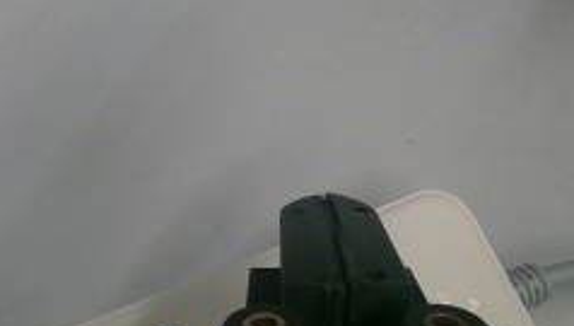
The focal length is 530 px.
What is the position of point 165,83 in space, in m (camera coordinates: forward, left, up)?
(0.176, 0.041, 0.026)

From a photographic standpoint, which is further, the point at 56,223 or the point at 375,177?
the point at 375,177

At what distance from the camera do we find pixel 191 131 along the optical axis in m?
0.171

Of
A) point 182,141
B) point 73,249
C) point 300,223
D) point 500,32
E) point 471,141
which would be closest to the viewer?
point 300,223

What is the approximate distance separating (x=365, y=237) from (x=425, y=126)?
0.354ft

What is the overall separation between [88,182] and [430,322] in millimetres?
120

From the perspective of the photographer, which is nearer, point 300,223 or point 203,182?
point 300,223

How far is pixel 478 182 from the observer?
184 mm

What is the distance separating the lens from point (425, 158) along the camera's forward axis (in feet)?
0.603

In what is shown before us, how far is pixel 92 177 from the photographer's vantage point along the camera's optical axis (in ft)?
0.518

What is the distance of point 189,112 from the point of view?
0.173 meters

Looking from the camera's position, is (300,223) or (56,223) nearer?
(300,223)

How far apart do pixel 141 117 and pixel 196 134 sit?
18mm

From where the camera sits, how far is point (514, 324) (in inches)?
5.21

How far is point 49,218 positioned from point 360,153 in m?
0.101

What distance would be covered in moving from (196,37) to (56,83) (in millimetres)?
49

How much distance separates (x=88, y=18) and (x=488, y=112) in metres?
0.146

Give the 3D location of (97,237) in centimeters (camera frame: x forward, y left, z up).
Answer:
(15.1, 5.6, -2.2)

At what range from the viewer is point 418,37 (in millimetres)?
205

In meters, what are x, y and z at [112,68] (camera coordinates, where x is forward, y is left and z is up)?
(0.174, 0.058, 0.031)

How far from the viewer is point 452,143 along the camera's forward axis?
0.618 ft

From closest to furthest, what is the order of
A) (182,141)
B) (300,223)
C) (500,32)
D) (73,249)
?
(300,223) → (73,249) → (182,141) → (500,32)

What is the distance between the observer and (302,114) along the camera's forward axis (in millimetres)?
181
